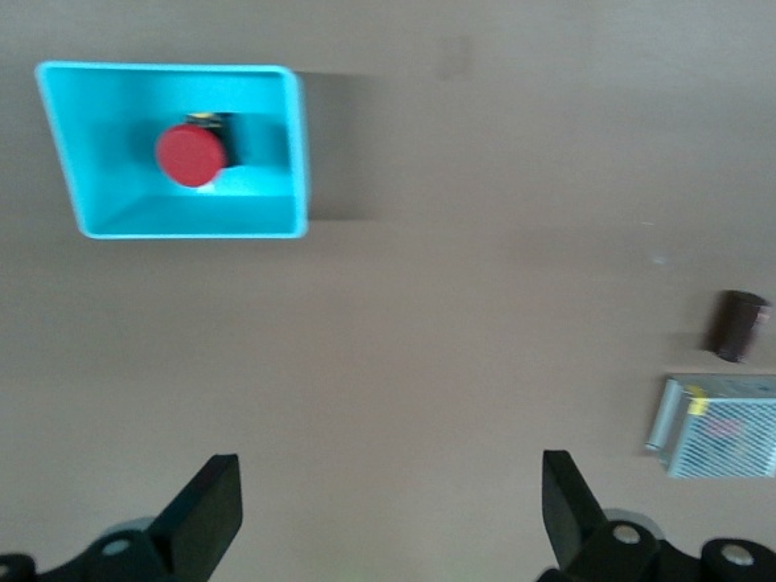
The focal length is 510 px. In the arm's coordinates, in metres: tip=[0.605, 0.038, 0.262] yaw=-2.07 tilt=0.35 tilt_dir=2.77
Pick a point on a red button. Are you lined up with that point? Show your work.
Red button: pixel (189, 152)
Spot straight below the gripper: (396, 203)
Gap right in the image ≈ -0.127 m
Gap up in the image ≈ 0.061 m
Image right, in the arm's axes = (cos(yaw), sin(yaw)) = (cos(-2.07), sin(-2.07)) = (-0.479, -0.878)
Image up, in the arm's axes = (-sin(yaw), cos(yaw)) = (0.878, -0.479)
Move = gap right × image right + gap up × image up = -0.127 × (-0.479, -0.878) + 0.061 × (0.878, -0.479) = (0.114, 0.082) m
New position = tip + move = (0.605, 0.038) + (0.114, 0.082) = (0.719, 0.120) m
Distance to move = √(0.114² + 0.082²) = 0.140 m
Lined up (within 0.02 m)? 0.140 ≥ 0.02, so no
